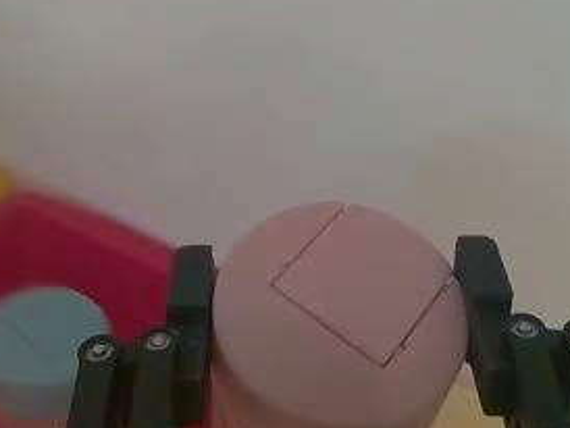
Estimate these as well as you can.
> Depth reading at the blue-capped jar near 40,381?
[A] 302 mm
[B] 455 mm
[A]
> Estimate the camera's range to the pink jar near 331,339.
[A] 90 mm
[B] 158 mm
[B]
> Which of these two is further from the camera: the spot at 358,117, the spot at 321,364?
[A] the spot at 358,117
[B] the spot at 321,364
[A]
> Of the spot at 531,28 and the spot at 365,362, which one is farther from the camera?
[A] the spot at 531,28
[B] the spot at 365,362
[A]
> From the spot at 385,370, how far is the pink jar near 331,339? Roughly is fine.
12 mm.
